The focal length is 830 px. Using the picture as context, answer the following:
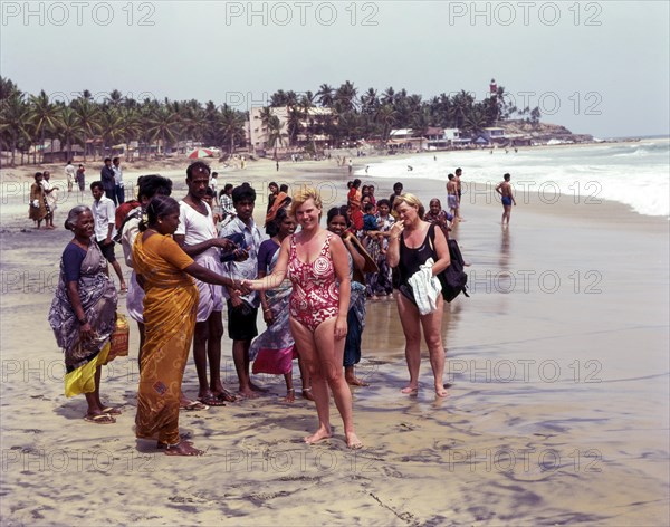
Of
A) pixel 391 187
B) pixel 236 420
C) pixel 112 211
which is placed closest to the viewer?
pixel 236 420

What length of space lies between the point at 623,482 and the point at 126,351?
3.53m

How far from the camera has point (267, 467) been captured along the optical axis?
16.8ft

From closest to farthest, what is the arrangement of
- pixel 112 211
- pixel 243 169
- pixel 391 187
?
pixel 112 211, pixel 391 187, pixel 243 169

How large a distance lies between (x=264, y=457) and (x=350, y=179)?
47753 mm

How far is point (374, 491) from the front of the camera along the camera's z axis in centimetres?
472

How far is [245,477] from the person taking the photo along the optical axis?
194 inches

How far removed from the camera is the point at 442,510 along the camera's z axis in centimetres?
448

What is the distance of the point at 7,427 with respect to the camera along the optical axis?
19.2ft

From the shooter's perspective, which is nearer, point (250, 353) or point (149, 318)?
point (149, 318)

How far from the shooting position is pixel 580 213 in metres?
25.3

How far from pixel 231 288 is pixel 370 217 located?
5.52 metres

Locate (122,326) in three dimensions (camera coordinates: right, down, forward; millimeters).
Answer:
(-1539, 457, 6031)

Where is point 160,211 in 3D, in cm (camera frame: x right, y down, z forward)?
(-108, -32, 516)

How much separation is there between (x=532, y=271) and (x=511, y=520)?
9.56 m

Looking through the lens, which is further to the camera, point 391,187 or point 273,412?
point 391,187

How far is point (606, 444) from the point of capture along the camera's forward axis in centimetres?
556

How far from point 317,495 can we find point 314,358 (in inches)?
41.4

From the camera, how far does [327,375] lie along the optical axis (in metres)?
5.46

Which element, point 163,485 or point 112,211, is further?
point 112,211

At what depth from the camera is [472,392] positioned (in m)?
6.89

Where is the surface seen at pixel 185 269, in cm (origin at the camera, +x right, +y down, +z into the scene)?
(-92, 4, 514)

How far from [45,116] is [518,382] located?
241 feet
